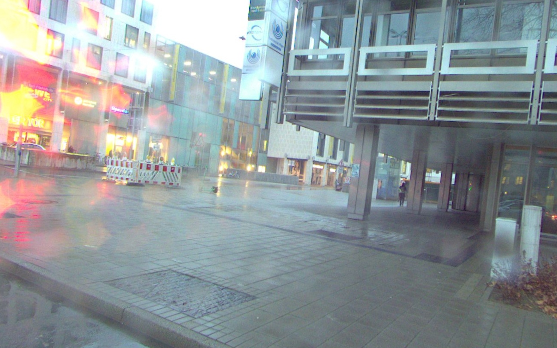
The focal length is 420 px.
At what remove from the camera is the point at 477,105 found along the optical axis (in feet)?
38.7

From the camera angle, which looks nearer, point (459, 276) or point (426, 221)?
point (459, 276)

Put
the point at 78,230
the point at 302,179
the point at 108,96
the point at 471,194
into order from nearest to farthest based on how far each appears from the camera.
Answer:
the point at 78,230 → the point at 471,194 → the point at 108,96 → the point at 302,179

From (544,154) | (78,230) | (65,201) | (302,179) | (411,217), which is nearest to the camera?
(78,230)

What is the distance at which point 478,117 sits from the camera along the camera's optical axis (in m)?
11.8

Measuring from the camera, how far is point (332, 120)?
14.2 m

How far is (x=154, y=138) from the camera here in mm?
22370

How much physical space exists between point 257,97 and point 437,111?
7.48 metres

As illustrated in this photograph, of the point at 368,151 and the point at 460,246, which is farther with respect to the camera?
the point at 368,151

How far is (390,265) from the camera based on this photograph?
7.27 meters

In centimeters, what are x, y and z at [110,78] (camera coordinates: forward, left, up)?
(5076, 1927, 1058)

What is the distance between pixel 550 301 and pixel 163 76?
59.9 m

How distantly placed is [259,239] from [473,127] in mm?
7350

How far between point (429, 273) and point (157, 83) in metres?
57.8

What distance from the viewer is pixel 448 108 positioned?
441 inches

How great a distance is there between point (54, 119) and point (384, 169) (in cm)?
3482

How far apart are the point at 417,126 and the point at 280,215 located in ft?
16.4

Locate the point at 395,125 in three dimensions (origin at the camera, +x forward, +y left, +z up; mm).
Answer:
(13354, -3758, 1479)

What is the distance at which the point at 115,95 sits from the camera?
5511 centimetres

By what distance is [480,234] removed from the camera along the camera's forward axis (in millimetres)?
12824

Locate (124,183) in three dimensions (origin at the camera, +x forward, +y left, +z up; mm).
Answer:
(20797, 7287, -446)

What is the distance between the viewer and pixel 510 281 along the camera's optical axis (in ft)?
19.8

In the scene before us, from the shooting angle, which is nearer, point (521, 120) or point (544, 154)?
point (521, 120)
